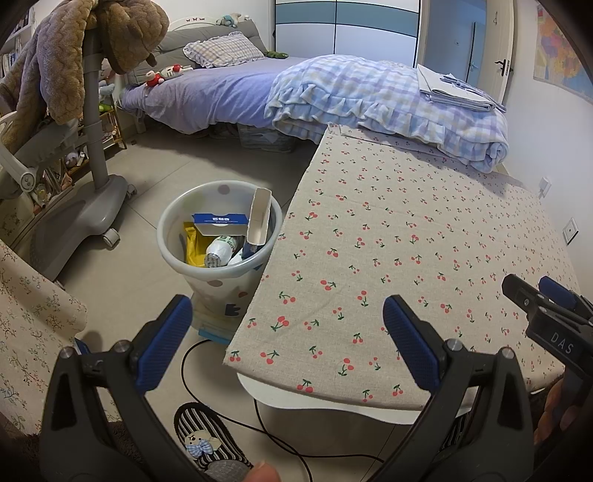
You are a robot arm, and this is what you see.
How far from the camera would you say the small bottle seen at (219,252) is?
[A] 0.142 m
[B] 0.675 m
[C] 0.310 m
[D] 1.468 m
C
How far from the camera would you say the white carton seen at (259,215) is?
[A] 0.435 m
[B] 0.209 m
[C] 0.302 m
C
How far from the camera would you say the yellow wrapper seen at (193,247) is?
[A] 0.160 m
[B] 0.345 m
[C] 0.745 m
B
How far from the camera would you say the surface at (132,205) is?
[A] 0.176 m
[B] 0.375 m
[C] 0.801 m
C
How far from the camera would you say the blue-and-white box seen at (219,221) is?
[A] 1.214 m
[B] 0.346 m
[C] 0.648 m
B
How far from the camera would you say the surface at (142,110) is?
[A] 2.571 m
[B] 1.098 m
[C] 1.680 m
B
